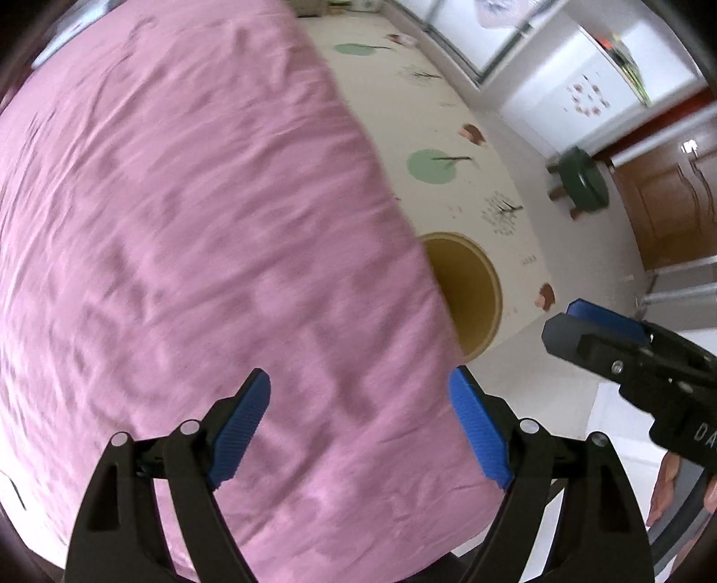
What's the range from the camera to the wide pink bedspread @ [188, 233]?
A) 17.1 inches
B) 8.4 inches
B)
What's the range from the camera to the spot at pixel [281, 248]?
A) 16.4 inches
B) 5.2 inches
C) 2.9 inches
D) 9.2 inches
D)
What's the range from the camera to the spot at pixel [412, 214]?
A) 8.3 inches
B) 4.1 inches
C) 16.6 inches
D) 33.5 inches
D)
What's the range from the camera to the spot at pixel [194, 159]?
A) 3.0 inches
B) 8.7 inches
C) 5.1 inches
B)
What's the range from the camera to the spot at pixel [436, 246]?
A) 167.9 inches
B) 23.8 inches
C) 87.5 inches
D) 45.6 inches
B)
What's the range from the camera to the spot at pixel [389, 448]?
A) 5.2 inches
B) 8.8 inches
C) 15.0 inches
B)
